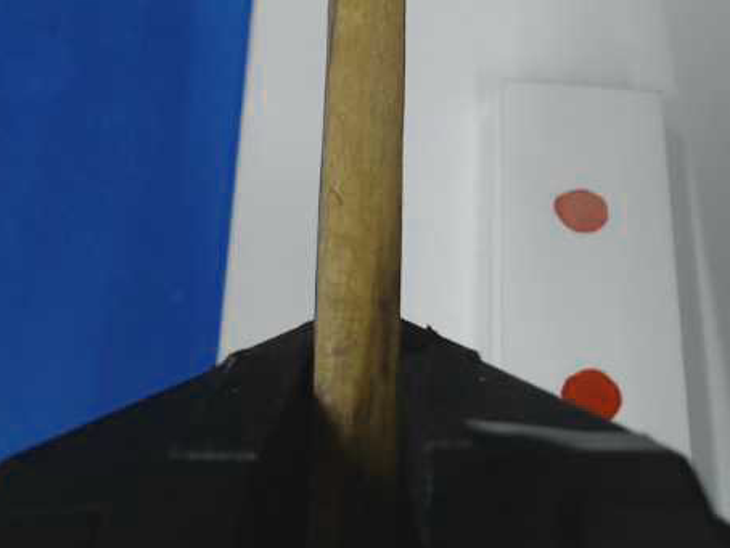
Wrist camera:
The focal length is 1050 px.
depth at the flat wooden handle at (362,206)	0.127 m
more distant: the surface at (383,294) or the surface at (295,315)	the surface at (295,315)
the flat wooden handle at (362,206) to the surface at (491,97) dist	0.248 m
direct distance the surface at (383,294)–the narrower white strip at (626,142)	0.241 m
